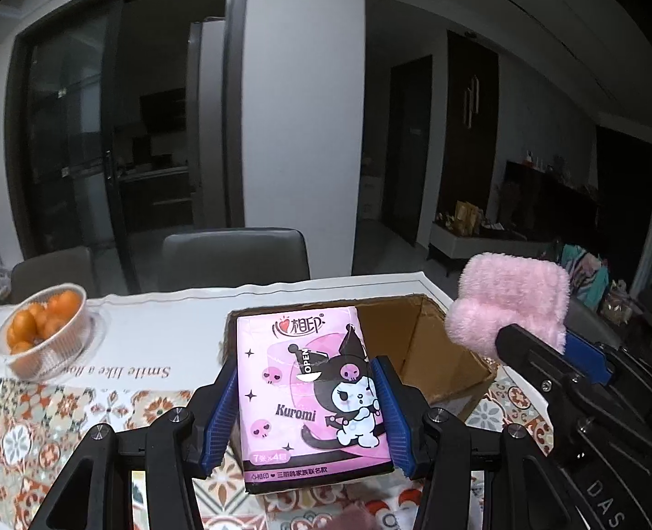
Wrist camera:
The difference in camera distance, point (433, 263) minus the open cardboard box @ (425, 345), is two hundred twenty-four centimetres.
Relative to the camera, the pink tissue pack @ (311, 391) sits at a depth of nine centimetres.
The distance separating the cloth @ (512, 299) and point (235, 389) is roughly thirteen centimetres.
